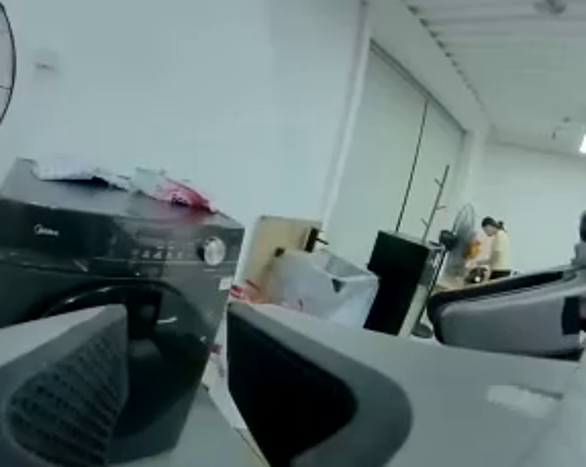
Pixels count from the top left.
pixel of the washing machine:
column 109, row 260
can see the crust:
NO.
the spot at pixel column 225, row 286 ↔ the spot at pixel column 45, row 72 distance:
41.1in.
